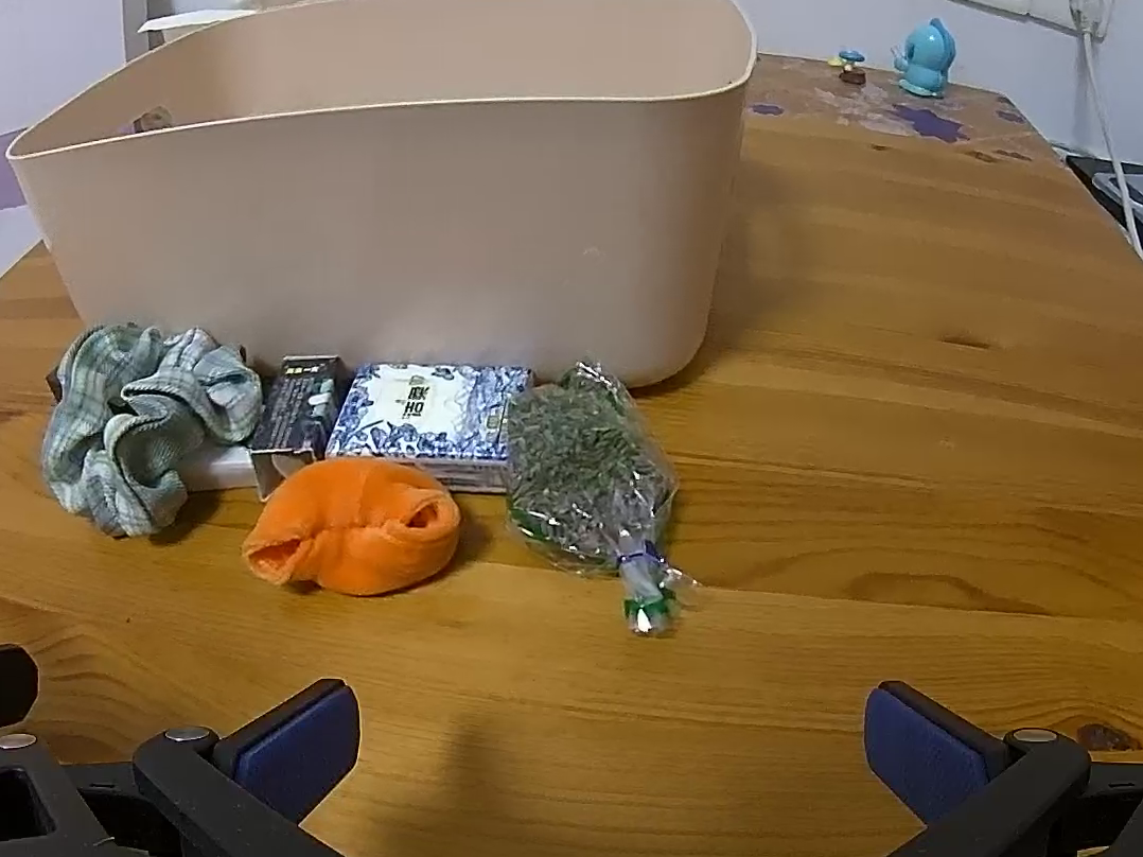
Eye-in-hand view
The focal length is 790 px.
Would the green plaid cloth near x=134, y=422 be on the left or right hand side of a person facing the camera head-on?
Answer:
Right
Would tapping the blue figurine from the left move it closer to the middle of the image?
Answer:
No
